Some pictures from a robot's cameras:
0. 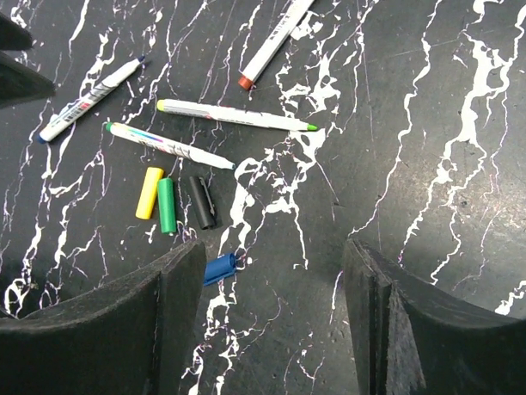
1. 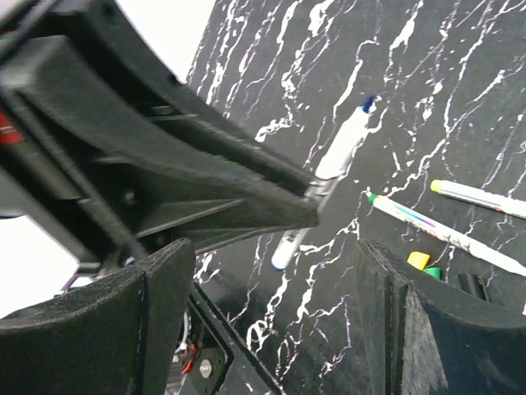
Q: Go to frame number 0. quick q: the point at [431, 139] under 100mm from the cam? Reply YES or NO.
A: NO.
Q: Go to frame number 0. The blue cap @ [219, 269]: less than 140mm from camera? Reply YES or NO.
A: NO.
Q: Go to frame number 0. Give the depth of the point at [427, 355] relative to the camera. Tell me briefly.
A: Depth: 58mm.
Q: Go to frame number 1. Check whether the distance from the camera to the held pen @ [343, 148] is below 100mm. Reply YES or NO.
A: NO.
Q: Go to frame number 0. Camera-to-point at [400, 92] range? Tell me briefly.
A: Approximately 235mm.
